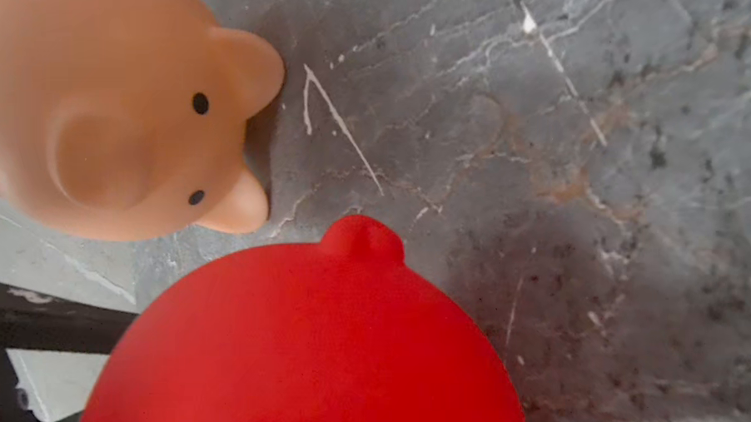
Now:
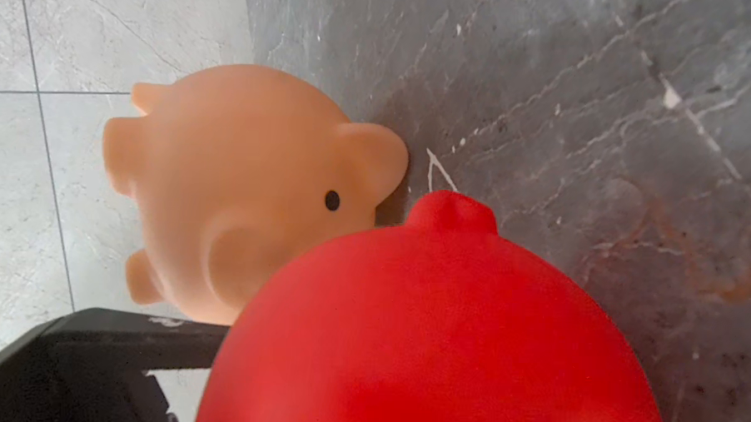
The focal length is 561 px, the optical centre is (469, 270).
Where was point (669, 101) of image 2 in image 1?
[527, 26]
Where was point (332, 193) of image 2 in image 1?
[201, 96]
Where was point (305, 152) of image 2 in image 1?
[171, 48]
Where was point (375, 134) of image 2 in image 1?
[251, 44]
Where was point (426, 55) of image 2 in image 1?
out of view
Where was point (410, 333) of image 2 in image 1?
moved
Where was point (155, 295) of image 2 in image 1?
out of view
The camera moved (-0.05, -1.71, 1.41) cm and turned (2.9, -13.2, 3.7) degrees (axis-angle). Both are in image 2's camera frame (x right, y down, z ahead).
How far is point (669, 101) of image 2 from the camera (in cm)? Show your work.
Same point in image 1: (527, 26)
Lens distortion: small, but non-square pixels can throw off triangulation
Depth: about 11.7 cm
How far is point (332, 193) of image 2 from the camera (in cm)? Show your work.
Same point in image 1: (201, 96)
Lens distortion: small, but non-square pixels can throw off triangulation
Depth: about 21.6 cm
